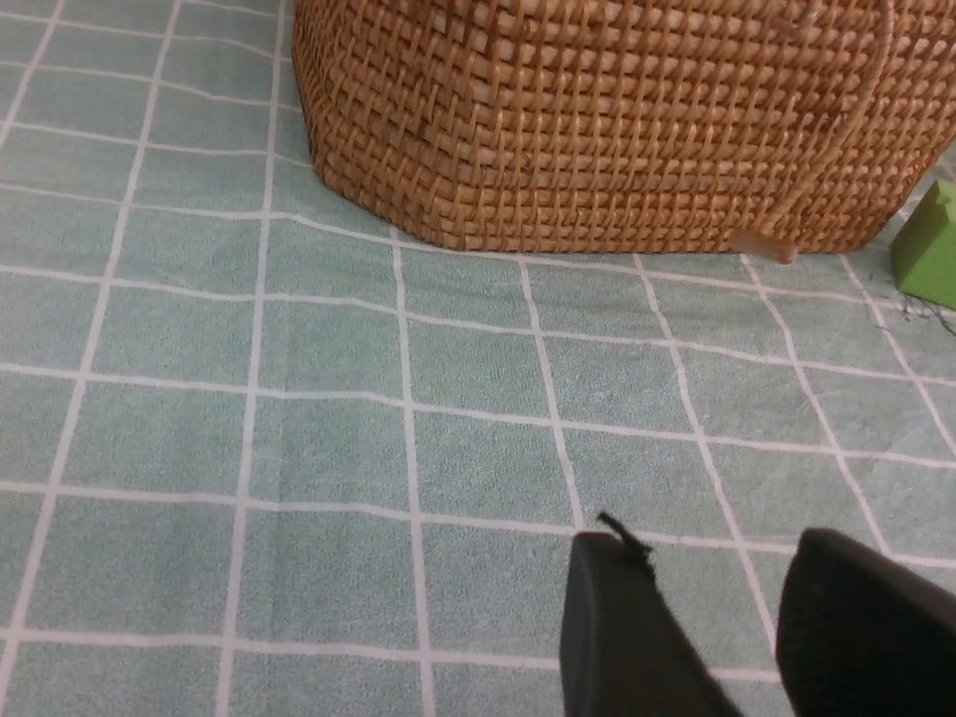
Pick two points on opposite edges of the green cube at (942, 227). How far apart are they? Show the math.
Physical size: about 5.1 cm
Edge pixels: (942, 179), (942, 307)
Apparent size = 307 - 179 = 128 px
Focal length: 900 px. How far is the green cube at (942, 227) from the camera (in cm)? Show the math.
Distance from the camera = focal length * physical size / apparent size = 900 * 5.1 / 128 = 35.9 cm
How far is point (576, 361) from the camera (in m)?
0.303
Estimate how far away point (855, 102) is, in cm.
31.0
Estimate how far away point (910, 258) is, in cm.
36.7
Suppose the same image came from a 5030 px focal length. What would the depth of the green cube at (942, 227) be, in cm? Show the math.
Distance from the camera = focal length * physical size / apparent size = 5030 * 5.1 / 128 = 200.4 cm
